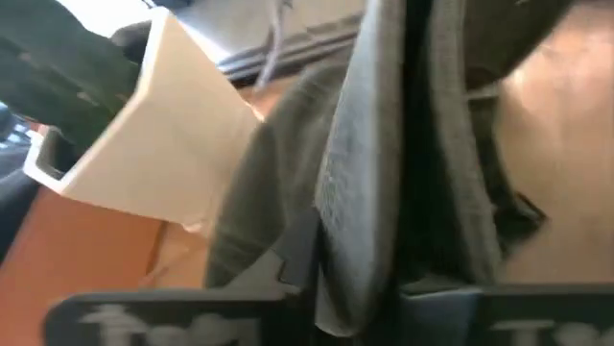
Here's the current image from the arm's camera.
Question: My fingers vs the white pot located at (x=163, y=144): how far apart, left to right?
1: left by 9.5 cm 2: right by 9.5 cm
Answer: 1

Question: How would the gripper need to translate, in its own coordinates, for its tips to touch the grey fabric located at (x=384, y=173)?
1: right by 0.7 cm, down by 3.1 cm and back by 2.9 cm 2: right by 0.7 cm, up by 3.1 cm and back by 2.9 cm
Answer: 2

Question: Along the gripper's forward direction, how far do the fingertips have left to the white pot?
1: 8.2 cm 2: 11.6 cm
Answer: 1

